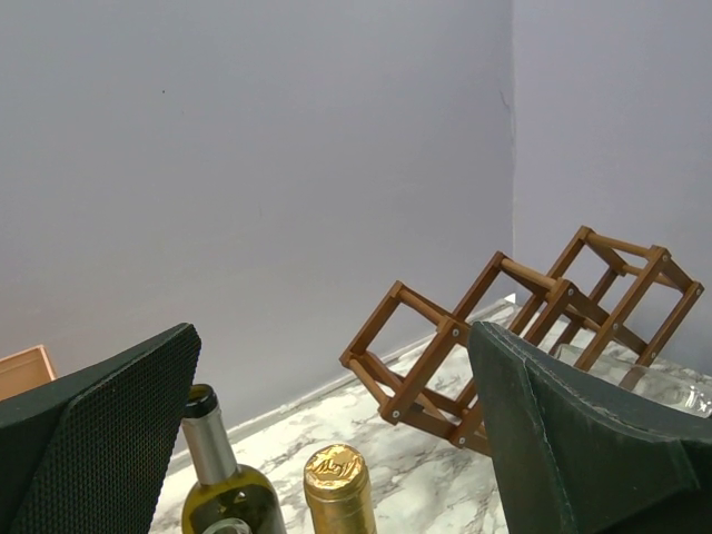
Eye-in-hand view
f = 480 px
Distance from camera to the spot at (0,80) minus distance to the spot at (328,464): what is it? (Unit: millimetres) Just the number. 277
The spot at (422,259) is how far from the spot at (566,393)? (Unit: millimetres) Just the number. 799
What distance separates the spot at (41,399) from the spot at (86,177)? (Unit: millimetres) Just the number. 541
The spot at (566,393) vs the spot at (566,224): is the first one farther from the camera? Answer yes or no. no
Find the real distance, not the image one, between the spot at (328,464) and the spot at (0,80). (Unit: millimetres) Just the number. 523
